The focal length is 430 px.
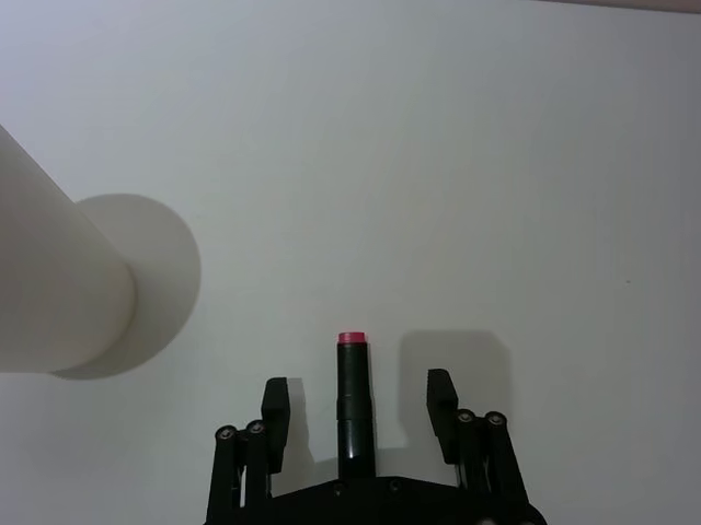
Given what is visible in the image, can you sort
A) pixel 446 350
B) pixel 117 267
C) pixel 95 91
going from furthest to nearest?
1. pixel 95 91
2. pixel 446 350
3. pixel 117 267

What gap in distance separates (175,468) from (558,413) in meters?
0.198

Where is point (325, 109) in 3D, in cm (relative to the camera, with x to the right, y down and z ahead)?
(-1.4, -9.7, 27.3)

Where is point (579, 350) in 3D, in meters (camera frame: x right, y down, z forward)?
(0.128, 0.048, 0.236)

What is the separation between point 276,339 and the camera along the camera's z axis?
0.230m

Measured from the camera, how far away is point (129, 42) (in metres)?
0.276

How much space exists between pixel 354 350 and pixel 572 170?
18.0 centimetres

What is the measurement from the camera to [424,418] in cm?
22.3

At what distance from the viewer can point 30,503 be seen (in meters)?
0.203

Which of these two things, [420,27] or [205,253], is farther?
[420,27]

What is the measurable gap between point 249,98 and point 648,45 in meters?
0.279

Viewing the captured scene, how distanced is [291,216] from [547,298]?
6.03 inches

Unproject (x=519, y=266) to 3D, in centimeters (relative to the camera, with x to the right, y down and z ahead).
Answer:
(9.9, 0.2, 24.9)

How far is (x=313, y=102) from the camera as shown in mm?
274

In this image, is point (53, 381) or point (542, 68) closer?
point (53, 381)

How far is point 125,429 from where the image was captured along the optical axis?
215 millimetres

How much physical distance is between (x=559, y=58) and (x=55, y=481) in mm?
389

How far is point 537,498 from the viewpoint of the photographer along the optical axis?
0.216 meters

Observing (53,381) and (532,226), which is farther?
(532,226)

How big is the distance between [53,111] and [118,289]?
142 millimetres

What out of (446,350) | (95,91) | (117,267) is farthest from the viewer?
(95,91)

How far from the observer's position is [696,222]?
10.32 inches

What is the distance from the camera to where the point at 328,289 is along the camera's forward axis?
23.9 cm
